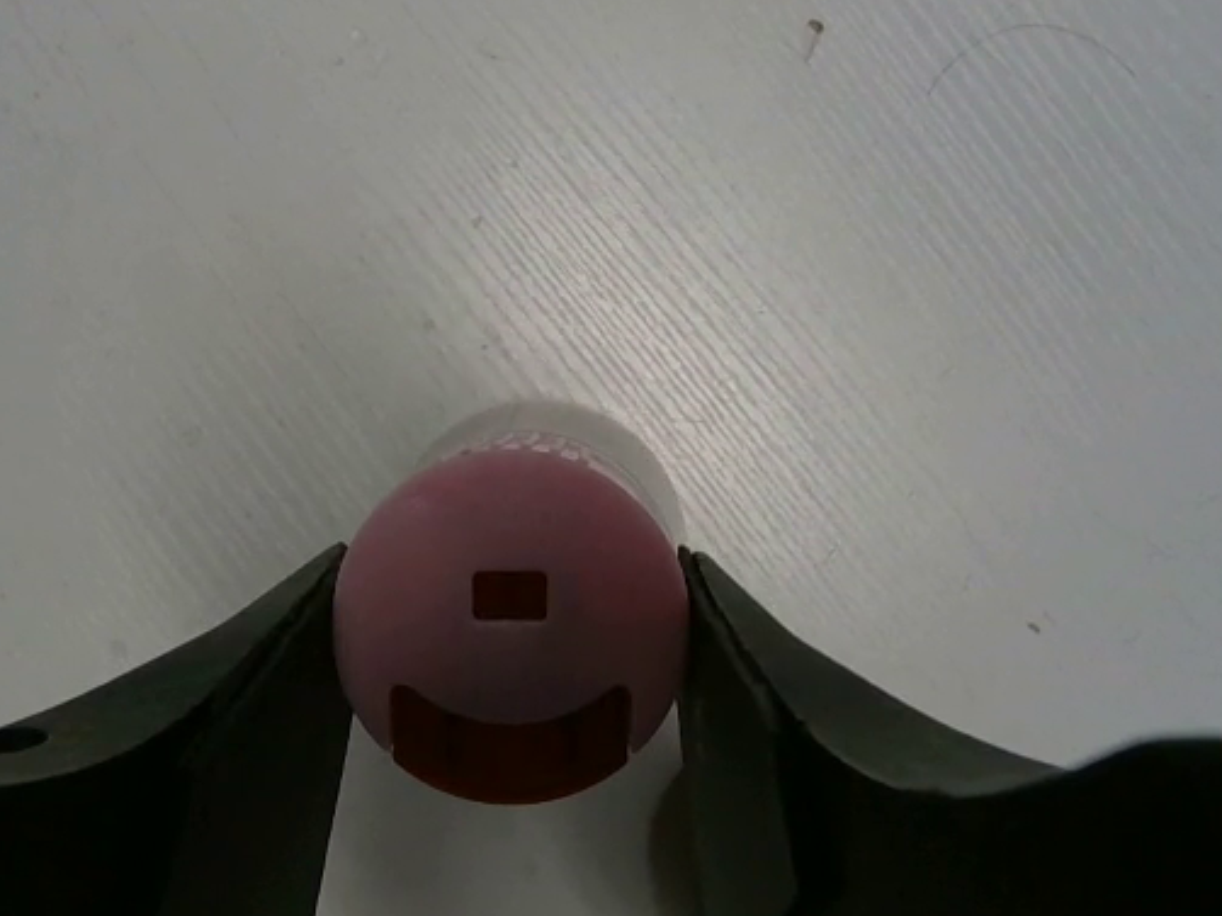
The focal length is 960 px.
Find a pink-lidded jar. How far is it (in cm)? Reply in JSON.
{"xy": [511, 662], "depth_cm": 12.1}
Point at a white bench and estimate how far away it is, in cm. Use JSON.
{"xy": [875, 234], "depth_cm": 22.7}
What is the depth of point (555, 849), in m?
0.231
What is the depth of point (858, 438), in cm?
22.8
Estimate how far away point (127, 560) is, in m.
0.231
